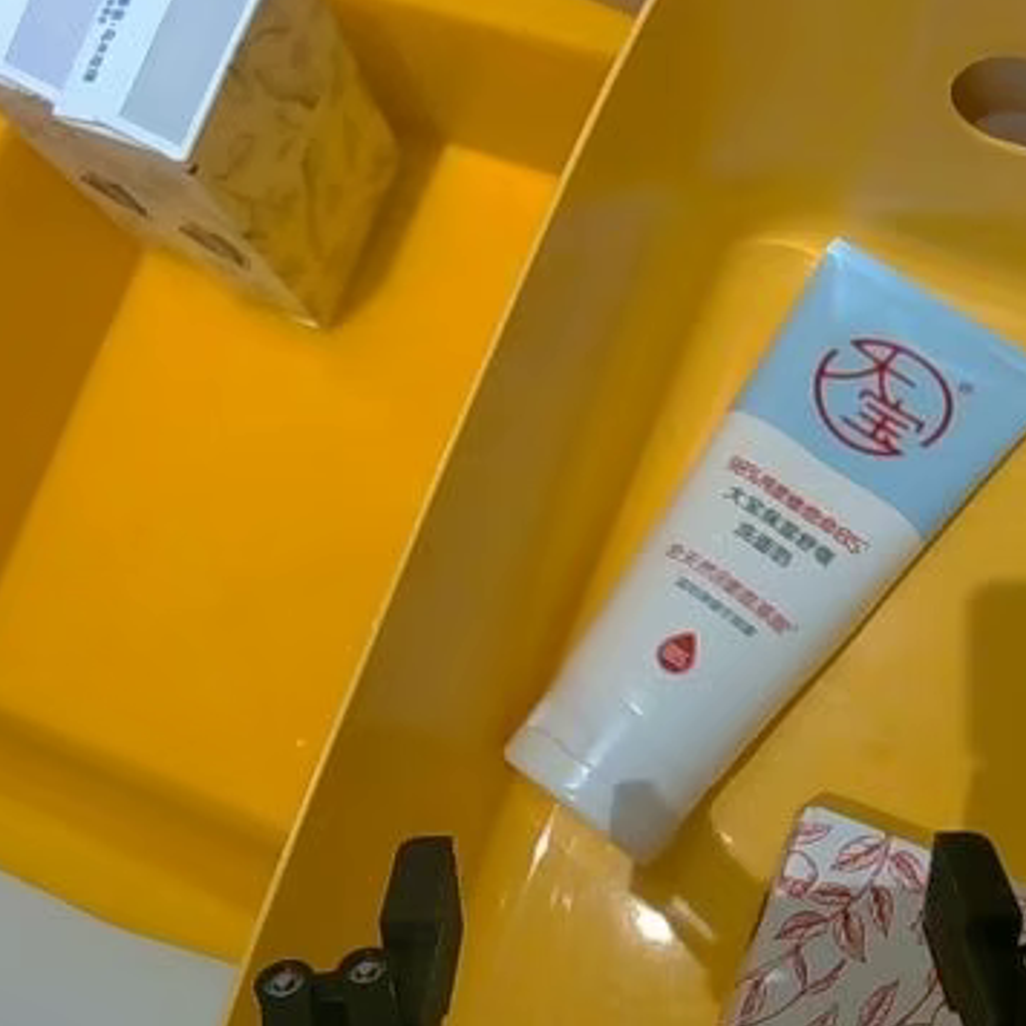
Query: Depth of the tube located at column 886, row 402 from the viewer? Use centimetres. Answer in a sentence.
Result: The tube located at column 886, row 402 has a depth from the camera of 30.5 cm.
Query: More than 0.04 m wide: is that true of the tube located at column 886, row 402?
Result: Yes.
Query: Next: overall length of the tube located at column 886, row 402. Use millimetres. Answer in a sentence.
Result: The maximum extent of the tube located at column 886, row 402 is roughly 171 mm.
